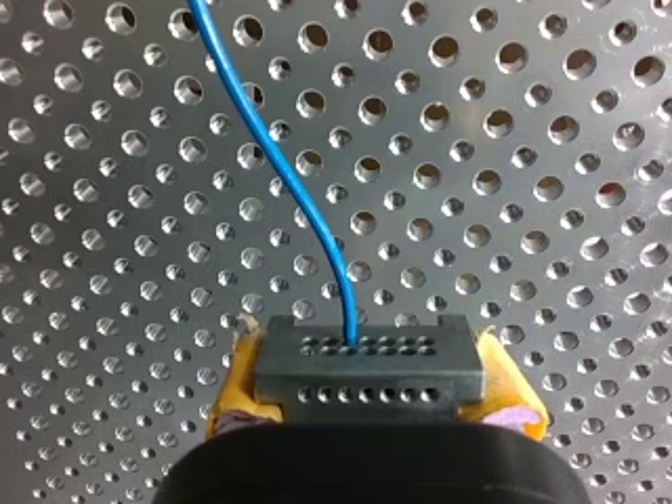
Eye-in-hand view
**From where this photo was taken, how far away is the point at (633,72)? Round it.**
19 cm

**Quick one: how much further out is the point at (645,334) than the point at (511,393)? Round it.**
11 cm

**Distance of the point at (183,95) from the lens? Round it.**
21 cm

